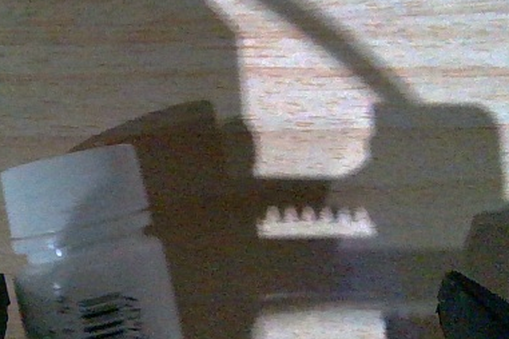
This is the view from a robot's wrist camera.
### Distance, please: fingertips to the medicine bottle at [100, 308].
0.025 m

